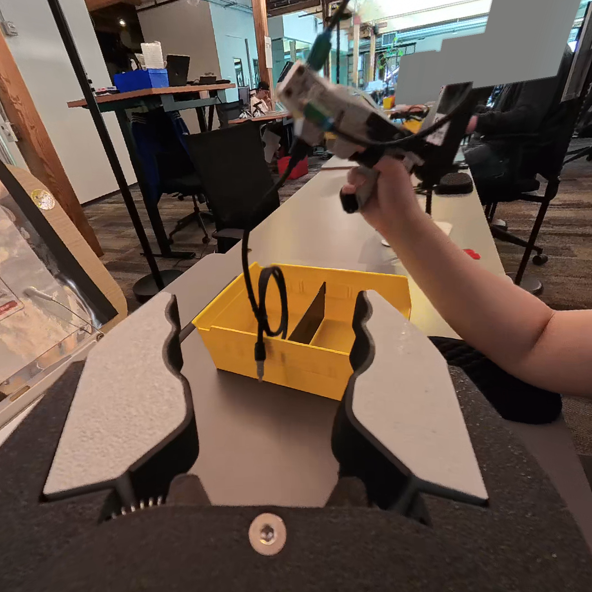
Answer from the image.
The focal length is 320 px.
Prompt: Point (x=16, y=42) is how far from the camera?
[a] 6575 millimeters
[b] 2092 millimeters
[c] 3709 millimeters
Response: [c] 3709 millimeters

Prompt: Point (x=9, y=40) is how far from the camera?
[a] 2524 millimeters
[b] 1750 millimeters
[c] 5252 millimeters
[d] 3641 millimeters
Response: [d] 3641 millimeters

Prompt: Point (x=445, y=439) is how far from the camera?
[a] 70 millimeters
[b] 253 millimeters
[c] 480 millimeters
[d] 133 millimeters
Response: [a] 70 millimeters

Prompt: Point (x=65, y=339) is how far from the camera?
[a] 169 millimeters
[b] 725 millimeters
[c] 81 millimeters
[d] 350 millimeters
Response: [d] 350 millimeters

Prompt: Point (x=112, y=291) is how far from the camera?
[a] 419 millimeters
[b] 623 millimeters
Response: [a] 419 millimeters

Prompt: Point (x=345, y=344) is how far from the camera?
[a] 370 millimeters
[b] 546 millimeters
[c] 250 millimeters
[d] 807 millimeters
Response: [b] 546 millimeters

